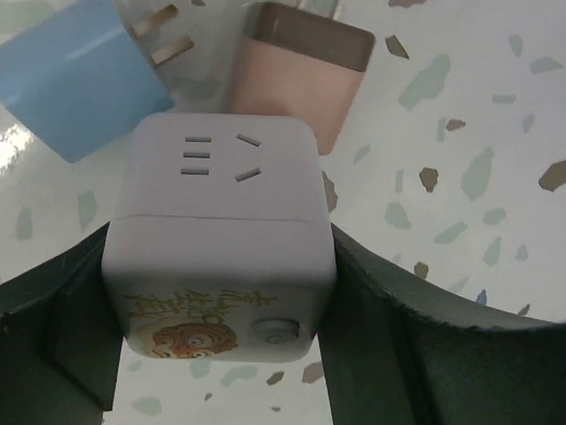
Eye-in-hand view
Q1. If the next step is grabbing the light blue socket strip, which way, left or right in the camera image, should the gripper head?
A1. left

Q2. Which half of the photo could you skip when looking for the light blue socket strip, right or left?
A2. right

